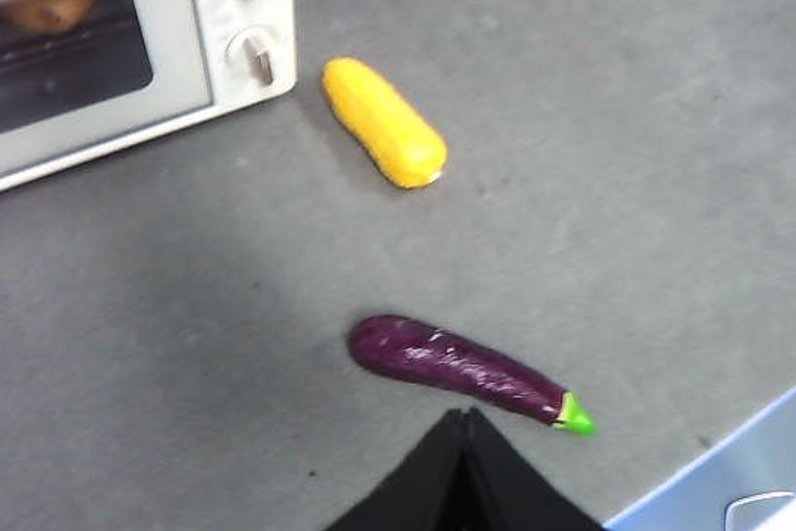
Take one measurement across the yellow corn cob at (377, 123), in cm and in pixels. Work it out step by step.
Physical size ≈ 4.6 cm
Edges: (360, 140), (404, 99)
Apparent size = √((404 − 360)² + (140 − 99)²) = 60 px
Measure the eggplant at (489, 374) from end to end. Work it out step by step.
Physical size ≈ 15.7 cm
Edges: (350, 333), (576, 401)
Apparent size = √((576 − 350)² + (401 − 333)²) = 236 px
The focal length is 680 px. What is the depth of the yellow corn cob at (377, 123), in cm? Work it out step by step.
Distance = focal length × physical size ÷ apparent size = 680 × 4.6 ÷ 60 = 52.1 cm
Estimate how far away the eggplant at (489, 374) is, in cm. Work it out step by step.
Distance = focal length × physical size ÷ apparent size = 680 × 15.7 ÷ 236 = 45.2 cm
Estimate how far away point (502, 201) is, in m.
0.546
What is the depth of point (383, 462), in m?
0.434
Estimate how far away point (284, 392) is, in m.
0.442
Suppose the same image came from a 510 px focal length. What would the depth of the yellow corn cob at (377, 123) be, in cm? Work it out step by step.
Distance = focal length × physical size ÷ apparent size = 510 × 4.6 ÷ 60 = 39.1 cm
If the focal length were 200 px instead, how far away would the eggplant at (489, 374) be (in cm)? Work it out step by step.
Distance = focal length × physical size ÷ apparent size = 200 × 15.7 ÷ 236 = 13.3 cm
